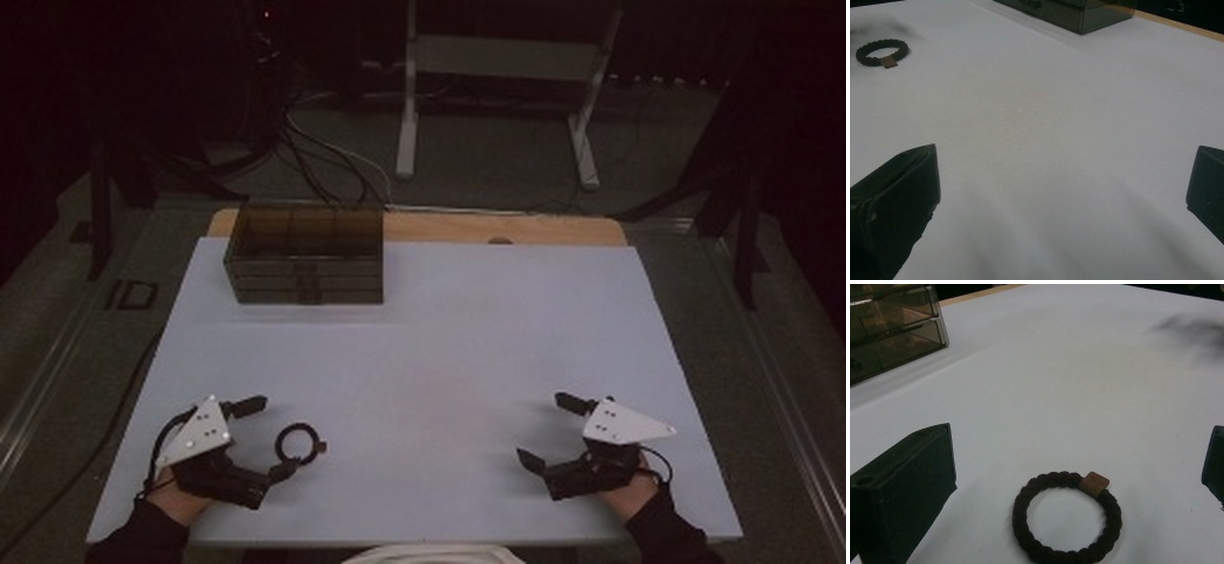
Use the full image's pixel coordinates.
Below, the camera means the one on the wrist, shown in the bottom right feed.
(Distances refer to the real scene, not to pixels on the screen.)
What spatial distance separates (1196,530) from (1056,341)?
266 millimetres

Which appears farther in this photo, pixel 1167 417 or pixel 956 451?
pixel 1167 417

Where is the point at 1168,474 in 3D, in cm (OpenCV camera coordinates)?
(9.1, 3.5, 16.8)

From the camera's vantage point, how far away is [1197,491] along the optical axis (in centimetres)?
15.8

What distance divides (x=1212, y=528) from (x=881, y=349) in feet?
1.027

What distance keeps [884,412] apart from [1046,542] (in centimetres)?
17.3

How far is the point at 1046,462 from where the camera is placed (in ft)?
0.581

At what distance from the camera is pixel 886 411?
221 mm

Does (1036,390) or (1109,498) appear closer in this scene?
(1109,498)

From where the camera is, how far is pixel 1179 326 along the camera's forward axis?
377 mm

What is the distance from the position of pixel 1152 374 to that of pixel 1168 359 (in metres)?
0.049

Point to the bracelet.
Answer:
(1068,515)

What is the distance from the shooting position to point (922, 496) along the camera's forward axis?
75 millimetres

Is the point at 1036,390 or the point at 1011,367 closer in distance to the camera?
the point at 1036,390

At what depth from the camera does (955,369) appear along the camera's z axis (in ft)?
0.902

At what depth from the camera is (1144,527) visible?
141mm

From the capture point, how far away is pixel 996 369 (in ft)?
0.903

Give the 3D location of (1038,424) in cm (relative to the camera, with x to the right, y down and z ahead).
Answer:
(0.2, 0.0, 20.7)
